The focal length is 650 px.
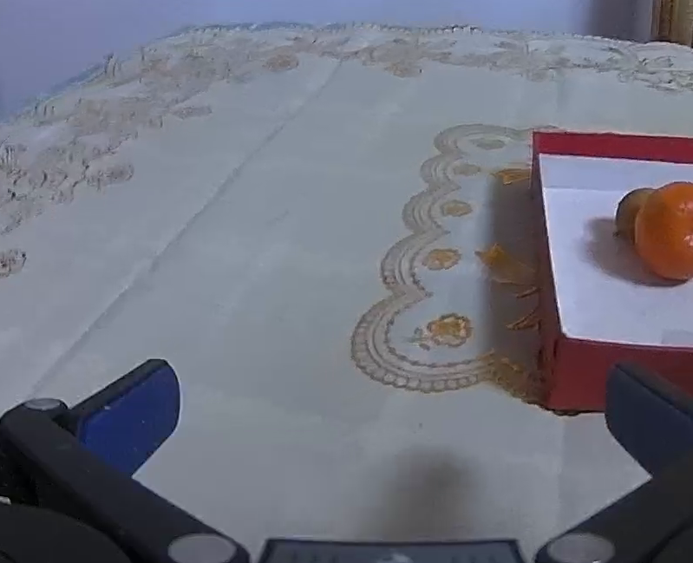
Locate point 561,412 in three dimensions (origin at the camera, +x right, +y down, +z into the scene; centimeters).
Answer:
(7.8, 4.9, 22.6)

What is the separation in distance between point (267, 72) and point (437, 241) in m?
0.35

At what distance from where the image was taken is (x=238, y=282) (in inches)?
12.19

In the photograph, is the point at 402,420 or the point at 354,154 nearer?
the point at 402,420

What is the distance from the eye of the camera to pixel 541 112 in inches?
18.98

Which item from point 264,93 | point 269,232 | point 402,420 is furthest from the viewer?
point 264,93

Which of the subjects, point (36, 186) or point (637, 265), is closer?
point (637, 265)

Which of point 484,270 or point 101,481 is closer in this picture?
point 101,481

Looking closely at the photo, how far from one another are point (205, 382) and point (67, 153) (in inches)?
11.77

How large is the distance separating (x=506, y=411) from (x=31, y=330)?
216 mm

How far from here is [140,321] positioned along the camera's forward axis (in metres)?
0.29

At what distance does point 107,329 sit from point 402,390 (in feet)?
0.45

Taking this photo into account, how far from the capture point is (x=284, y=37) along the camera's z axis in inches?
28.61

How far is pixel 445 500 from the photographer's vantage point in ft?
0.65

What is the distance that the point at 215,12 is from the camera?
100.4 cm

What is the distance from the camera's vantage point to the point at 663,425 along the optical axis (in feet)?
0.34

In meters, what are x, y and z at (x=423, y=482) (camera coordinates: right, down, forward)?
(0.025, 0.067, 0.206)

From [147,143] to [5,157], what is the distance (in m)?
0.12

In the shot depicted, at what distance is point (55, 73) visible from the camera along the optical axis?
3.590 ft

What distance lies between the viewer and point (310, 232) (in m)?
0.35

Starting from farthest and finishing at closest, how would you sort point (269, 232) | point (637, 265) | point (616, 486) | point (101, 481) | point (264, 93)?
point (264, 93), point (269, 232), point (637, 265), point (616, 486), point (101, 481)

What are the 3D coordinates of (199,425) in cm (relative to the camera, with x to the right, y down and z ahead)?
(-5.4, 5.4, 23.2)

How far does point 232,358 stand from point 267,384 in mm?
23
